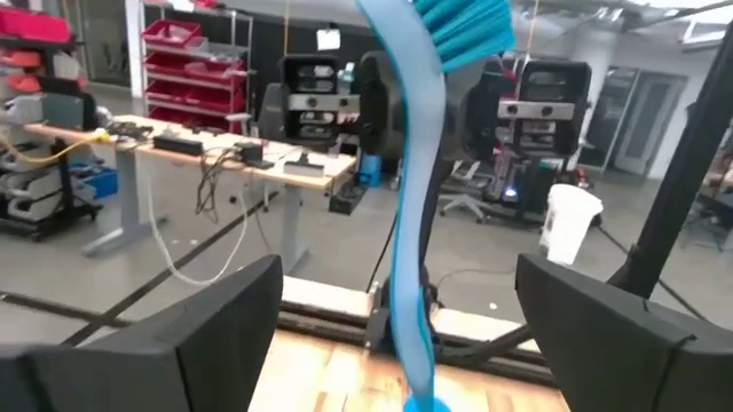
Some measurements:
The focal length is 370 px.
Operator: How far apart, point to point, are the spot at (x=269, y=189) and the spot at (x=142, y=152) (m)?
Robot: About 1.60 meters
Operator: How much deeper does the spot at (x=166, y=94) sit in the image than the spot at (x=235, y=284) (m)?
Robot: About 4.43 meters
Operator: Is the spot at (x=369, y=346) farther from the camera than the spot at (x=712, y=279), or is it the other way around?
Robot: The spot at (x=712, y=279)
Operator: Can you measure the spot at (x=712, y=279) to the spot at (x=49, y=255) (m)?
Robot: About 5.14 meters
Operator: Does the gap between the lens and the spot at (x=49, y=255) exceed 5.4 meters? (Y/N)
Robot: N
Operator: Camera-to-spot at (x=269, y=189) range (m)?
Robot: About 3.55 meters
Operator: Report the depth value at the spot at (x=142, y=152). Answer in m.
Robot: About 1.97 meters
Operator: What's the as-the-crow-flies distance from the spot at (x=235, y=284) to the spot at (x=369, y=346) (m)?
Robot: About 0.65 meters
